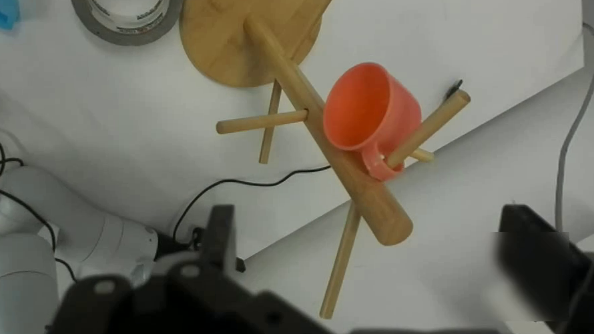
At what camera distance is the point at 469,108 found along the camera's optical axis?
752 mm

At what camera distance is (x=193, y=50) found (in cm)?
52.6

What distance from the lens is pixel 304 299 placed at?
706 millimetres

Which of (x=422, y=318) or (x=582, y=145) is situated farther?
(x=582, y=145)

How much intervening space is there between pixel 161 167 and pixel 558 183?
0.53m

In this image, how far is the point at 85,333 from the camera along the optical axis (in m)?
0.09

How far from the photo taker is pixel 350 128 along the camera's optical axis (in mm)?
314

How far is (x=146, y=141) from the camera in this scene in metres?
0.60

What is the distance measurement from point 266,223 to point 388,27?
0.33 meters

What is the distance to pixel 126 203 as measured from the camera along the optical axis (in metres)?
0.64

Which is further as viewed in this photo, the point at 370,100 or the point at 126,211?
the point at 126,211

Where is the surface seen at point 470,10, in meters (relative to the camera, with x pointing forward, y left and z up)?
(0.647, -0.224, 0.204)

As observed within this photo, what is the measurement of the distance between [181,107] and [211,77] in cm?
5.9

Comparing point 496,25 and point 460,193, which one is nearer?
point 496,25

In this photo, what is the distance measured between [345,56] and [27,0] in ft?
1.19

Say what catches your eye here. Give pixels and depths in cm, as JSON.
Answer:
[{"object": "orange cup", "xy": [369, 107], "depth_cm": 31.3}]

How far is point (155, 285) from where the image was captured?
117 mm

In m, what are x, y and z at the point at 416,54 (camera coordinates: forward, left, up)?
(0.658, -0.158, 0.150)
